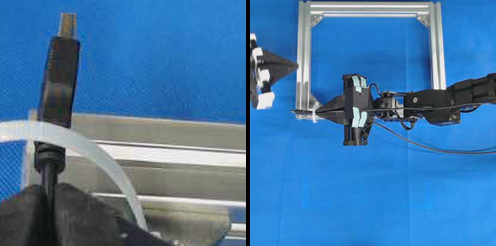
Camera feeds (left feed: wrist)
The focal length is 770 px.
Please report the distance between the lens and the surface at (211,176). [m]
0.221 meters
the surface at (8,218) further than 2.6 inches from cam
yes
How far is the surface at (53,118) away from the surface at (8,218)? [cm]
3.5 centimeters
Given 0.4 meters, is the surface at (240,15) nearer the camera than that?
yes
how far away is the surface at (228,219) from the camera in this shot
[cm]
21.9 centimeters
